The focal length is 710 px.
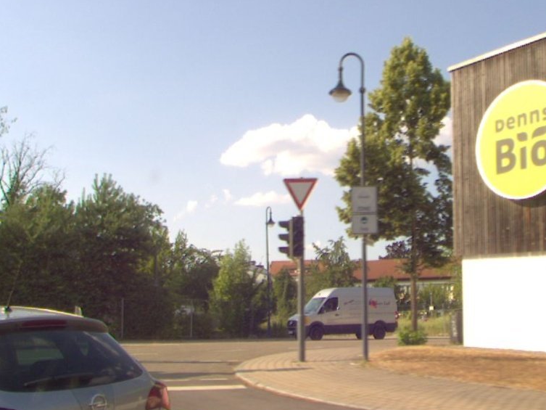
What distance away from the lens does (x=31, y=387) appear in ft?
11.1

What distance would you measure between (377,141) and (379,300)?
1524cm

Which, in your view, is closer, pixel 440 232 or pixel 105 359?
pixel 105 359

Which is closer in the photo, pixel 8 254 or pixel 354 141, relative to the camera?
pixel 354 141

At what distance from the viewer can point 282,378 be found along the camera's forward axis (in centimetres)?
1324

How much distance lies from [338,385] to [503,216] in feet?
31.9

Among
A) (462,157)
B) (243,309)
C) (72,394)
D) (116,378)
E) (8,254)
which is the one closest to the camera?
(72,394)

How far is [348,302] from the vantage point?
3552 cm

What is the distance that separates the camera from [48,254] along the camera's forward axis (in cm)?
3409

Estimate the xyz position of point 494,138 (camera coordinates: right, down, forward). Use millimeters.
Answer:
(6173, -1748, 19776)

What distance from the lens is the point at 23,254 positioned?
33.9 m

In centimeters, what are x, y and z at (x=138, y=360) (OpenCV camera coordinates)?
(-77, 86, 408)

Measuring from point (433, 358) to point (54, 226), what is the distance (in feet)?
75.0

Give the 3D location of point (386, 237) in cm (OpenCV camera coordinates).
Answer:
(371, 103, 2294)

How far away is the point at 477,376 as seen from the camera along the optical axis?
1267 cm

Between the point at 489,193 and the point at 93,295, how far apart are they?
70.1ft

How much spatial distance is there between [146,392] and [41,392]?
63cm

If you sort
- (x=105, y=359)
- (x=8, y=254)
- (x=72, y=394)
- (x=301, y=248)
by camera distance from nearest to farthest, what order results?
(x=72, y=394) → (x=105, y=359) → (x=301, y=248) → (x=8, y=254)

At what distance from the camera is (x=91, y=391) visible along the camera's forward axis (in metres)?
3.53

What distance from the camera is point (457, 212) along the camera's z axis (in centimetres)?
2092

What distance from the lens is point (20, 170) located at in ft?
216

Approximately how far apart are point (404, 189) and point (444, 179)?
74.3 inches

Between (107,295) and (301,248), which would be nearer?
(301,248)
